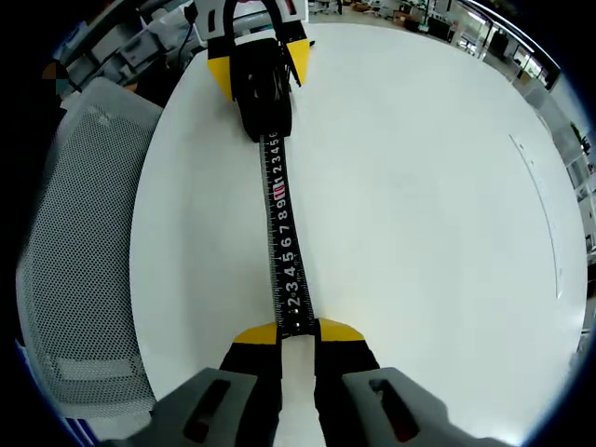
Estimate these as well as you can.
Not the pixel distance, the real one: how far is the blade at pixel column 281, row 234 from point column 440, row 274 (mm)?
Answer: 129 mm.
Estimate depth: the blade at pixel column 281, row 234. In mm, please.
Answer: 134 mm.
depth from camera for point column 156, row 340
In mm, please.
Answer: 128 mm.
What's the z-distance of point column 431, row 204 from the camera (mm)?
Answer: 141 mm.
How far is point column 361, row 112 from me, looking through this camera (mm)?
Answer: 173 mm.
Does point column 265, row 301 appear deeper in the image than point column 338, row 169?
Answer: No.
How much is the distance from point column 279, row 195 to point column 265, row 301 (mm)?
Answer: 78 mm.
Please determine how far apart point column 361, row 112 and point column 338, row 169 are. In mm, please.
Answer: 84 mm.
